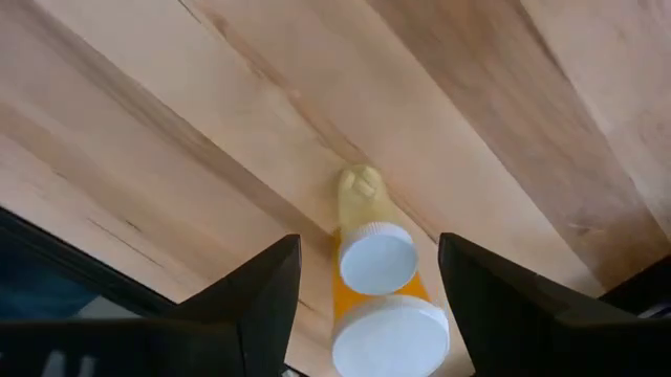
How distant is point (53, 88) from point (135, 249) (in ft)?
0.28

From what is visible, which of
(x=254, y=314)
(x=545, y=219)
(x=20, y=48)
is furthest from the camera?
(x=545, y=219)

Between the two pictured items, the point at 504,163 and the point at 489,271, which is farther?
the point at 504,163

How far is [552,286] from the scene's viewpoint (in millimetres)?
69

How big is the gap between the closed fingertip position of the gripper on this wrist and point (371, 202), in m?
0.05

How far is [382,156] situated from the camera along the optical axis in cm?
16.0

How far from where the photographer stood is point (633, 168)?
0.17 meters

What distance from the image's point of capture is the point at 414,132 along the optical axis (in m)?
0.15

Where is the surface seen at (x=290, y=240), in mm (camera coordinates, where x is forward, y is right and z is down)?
(100, -15, 15)

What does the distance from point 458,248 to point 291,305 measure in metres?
0.05

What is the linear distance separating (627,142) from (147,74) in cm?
21.9

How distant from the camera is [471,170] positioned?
6.49 inches

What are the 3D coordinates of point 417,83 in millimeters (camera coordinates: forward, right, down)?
(144, 32, -45)

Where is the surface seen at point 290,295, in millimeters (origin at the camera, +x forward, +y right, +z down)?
(90, -14, 29)

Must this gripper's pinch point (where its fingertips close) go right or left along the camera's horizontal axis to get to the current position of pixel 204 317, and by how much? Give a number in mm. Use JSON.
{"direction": "left", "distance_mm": 34}

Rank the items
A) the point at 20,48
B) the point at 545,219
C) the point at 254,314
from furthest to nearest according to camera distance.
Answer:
the point at 545,219 > the point at 20,48 > the point at 254,314

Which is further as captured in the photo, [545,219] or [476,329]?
[545,219]

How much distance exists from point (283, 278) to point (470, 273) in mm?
46

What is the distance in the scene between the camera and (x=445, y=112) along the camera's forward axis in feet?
0.49

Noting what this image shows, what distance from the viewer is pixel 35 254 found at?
0.17m

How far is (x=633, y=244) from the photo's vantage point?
19.1 centimetres

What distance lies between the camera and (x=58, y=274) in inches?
7.22

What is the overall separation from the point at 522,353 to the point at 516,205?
126mm

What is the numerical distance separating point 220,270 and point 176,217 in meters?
0.04

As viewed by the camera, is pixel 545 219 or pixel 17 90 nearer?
pixel 17 90

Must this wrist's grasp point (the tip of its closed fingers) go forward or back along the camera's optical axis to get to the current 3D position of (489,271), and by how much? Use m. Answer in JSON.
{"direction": "back", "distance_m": 0.034}

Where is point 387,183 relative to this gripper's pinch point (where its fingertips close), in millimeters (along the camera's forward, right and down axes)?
(58, 12, -21)
